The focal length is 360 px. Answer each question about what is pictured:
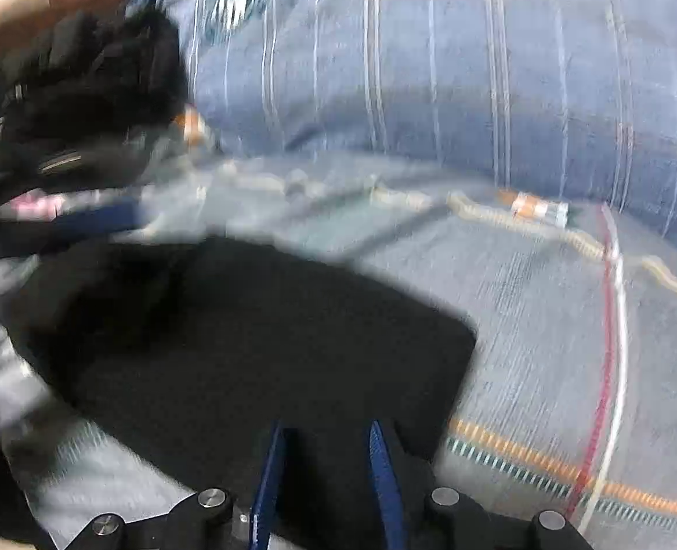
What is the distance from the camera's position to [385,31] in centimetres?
38.4

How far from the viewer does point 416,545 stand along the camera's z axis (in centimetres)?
6.2

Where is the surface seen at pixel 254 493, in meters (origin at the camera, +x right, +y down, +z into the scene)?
(-0.021, 0.054, 0.076)

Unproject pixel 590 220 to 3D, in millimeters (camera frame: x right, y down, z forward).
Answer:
(253, -66, 295)

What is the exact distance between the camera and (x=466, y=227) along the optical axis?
0.272m

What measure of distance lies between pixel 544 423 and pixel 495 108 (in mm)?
363

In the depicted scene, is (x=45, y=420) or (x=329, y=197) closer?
(x=45, y=420)

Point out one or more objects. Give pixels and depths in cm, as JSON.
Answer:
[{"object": "grey patterned bedsheet", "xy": [550, 333], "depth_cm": 18.3}, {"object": "big blue plaid pillow", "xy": [463, 55], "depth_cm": 35.8}, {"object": "black pants", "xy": [248, 345], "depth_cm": 18.4}]

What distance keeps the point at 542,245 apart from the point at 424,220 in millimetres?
98

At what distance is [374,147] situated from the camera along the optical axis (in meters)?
0.459

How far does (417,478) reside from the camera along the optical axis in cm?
8.5

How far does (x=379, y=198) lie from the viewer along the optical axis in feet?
1.027

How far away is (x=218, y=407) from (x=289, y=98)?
17.62 inches

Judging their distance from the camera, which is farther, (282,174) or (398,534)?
(282,174)

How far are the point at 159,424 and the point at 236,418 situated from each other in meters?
0.045

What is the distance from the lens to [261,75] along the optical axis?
0.473 m

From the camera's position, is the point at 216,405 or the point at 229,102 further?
the point at 229,102

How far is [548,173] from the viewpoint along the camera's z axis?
372 mm
